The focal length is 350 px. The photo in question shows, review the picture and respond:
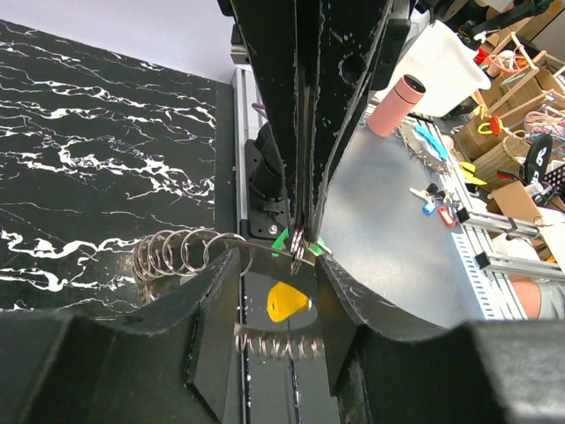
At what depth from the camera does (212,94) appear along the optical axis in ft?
2.156

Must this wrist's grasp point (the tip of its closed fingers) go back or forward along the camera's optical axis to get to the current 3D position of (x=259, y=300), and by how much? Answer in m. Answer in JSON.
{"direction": "forward", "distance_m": 0.318}

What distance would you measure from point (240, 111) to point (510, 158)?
233.2 centimetres

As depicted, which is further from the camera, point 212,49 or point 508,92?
point 508,92

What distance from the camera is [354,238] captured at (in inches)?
23.73

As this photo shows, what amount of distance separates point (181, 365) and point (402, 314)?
50 mm

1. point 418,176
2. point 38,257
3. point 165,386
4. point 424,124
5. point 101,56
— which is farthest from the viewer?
point 424,124

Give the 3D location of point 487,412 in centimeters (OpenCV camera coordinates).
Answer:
(1.9, 1.8, 3.1)

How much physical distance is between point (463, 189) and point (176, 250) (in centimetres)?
83.9

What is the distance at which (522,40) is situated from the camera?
3.523 m

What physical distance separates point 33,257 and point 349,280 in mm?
412

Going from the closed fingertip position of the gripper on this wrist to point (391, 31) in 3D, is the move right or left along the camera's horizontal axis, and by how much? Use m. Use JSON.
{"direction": "right", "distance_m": 0.042}

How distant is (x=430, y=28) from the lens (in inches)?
40.21

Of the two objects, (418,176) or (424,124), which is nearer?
(418,176)

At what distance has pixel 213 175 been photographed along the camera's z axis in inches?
21.79

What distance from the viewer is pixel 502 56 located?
3.374m

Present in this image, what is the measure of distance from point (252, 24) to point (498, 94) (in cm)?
397.1

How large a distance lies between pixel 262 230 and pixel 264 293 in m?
0.098

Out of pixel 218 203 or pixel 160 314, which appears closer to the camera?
pixel 160 314

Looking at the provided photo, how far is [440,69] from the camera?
0.800 meters

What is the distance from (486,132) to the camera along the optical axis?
2622 mm

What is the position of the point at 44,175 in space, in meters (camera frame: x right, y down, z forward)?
(-0.309, -0.051, 0.440)

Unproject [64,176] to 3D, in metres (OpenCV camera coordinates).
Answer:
(-0.290, -0.051, 0.450)

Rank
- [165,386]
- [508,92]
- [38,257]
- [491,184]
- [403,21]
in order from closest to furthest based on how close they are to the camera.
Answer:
[165,386], [403,21], [38,257], [491,184], [508,92]

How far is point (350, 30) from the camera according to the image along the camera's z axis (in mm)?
100

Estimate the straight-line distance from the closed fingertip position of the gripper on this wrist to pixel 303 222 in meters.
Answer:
0.019

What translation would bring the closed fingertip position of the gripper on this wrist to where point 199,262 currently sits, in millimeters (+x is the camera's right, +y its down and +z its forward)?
(-39, 4, 17)
